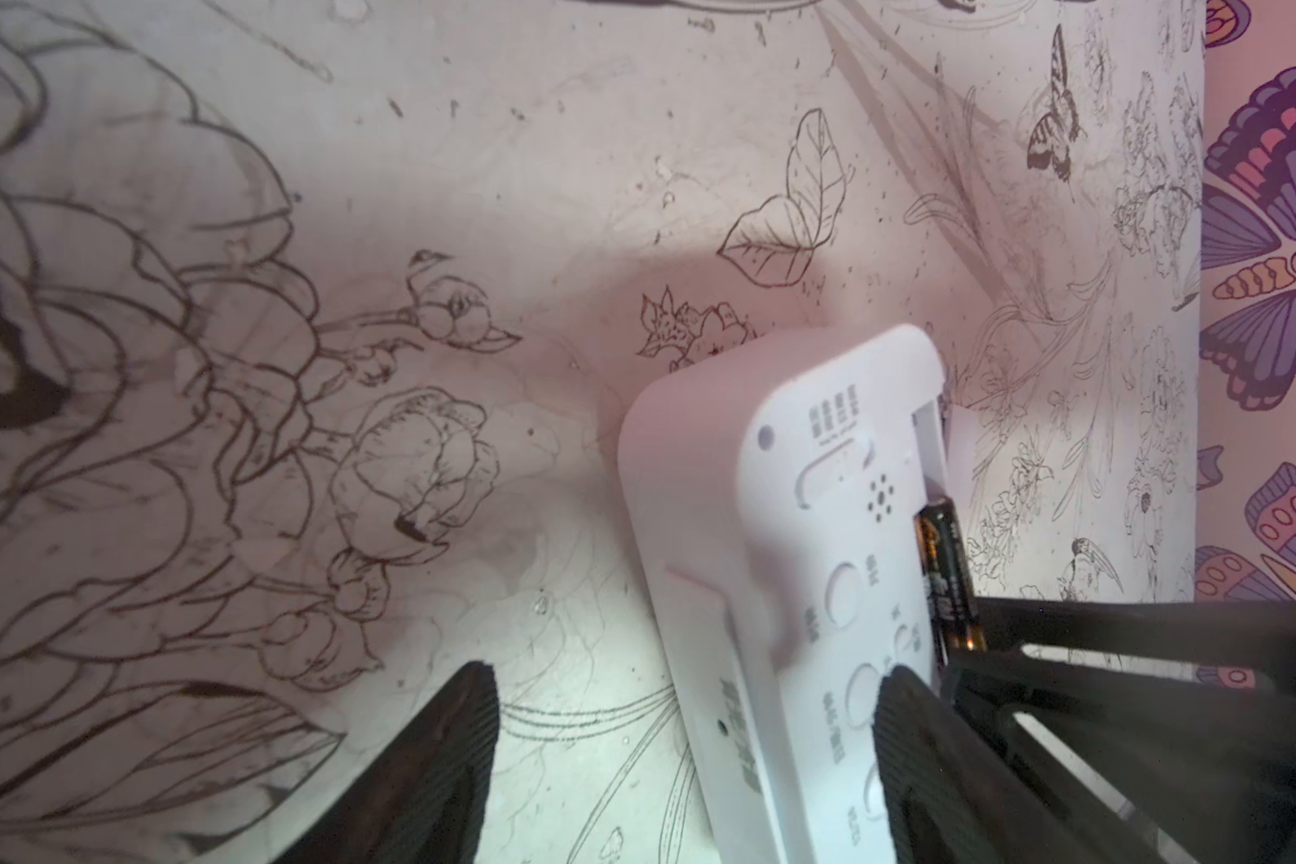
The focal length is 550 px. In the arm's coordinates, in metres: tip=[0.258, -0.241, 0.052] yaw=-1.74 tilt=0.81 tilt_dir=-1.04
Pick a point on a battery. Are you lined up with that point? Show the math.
Battery: at (948, 586)
Going straight down, the gripper lands at: (576, 620)
Gap right in the picture ≈ 0.075 m
Gap up in the picture ≈ 0.005 m
Picture right, in the arm's axes = (cos(yaw), sin(yaw)) = (cos(-1.74), sin(-1.74)) = (-0.168, -0.986)
Picture up, in the arm's axes = (-sin(yaw), cos(yaw)) = (0.986, -0.168)
Move = gap right * picture right + gap up * picture up = 0.075 * (-0.168, -0.986) + 0.005 * (0.986, -0.168) = (-0.008, -0.075) m
Goal = tip + move = (0.258, -0.241) + (-0.008, -0.075) = (0.250, -0.316) m
Distance to move = sqrt((-0.008)^2 + (-0.075)^2) = 0.075 m
Lined up (within 0.02 m)? 0.075 >= 0.02, so no
